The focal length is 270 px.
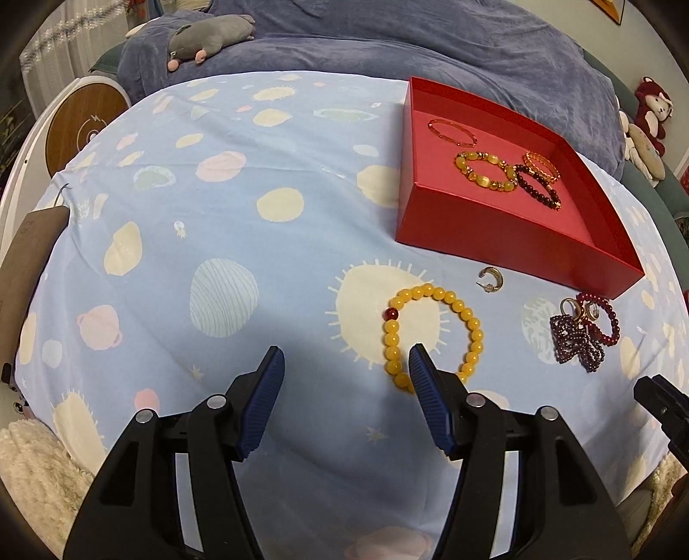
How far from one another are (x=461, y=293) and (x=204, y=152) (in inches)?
10.03

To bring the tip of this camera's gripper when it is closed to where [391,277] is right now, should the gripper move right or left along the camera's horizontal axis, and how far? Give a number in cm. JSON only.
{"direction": "right", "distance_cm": 2.8}

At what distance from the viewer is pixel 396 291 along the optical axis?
0.496 ft

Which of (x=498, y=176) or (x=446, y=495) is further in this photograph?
(x=498, y=176)

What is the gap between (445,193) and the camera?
0.410 ft

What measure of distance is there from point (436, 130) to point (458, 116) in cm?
5.9

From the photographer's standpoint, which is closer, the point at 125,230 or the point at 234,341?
the point at 234,341

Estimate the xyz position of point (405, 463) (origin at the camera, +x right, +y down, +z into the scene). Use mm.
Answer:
(29, 88, 103)

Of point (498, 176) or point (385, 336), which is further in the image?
point (498, 176)

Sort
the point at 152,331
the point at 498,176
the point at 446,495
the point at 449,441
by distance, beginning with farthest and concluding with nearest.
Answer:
the point at 498,176, the point at 152,331, the point at 446,495, the point at 449,441

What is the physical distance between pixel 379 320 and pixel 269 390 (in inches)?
2.77

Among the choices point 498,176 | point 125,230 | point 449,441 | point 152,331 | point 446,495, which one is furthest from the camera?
point 498,176

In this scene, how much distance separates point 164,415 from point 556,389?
0.770ft

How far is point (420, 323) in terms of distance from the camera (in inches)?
5.61

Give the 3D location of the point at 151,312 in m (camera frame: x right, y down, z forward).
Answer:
(-0.118, 0.020, 0.129)

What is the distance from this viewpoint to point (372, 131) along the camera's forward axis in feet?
0.800

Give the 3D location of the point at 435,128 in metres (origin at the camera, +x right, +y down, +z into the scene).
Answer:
(0.107, -0.179, 0.263)

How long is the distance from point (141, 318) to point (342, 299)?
126mm

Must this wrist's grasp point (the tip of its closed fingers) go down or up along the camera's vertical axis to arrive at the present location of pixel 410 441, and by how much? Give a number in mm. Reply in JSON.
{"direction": "down", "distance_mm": 44}

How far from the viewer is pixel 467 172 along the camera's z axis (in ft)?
0.701

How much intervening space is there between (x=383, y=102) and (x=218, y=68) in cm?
77.8

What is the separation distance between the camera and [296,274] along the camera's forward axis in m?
0.151

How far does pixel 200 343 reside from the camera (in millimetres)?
125

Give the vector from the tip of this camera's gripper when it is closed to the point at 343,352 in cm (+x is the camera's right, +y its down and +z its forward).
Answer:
(-0.1, 0.2, 0.0)

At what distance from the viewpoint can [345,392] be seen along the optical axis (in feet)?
0.395

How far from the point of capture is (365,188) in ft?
0.635

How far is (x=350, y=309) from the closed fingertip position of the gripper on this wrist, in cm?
2.3
